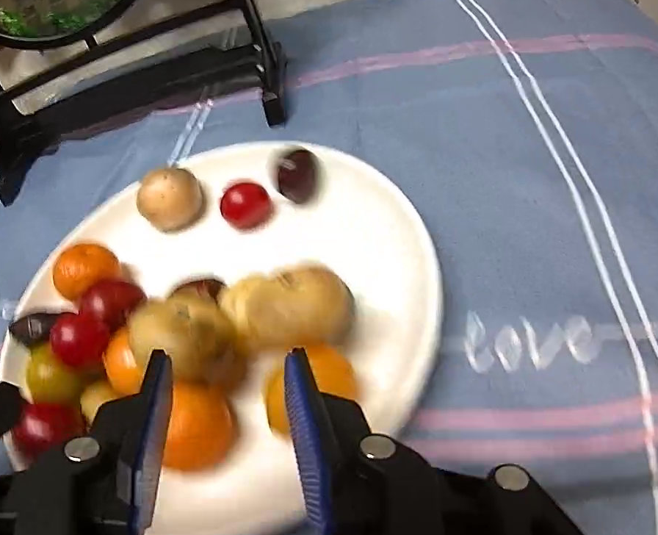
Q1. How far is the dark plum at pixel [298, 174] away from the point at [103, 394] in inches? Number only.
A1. 6.6

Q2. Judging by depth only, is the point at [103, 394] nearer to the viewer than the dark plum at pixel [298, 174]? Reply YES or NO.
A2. YES

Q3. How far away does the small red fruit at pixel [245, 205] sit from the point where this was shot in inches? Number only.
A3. 10.7

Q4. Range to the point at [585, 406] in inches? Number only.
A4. 6.6

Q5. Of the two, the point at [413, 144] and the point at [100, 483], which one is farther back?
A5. point at [413, 144]

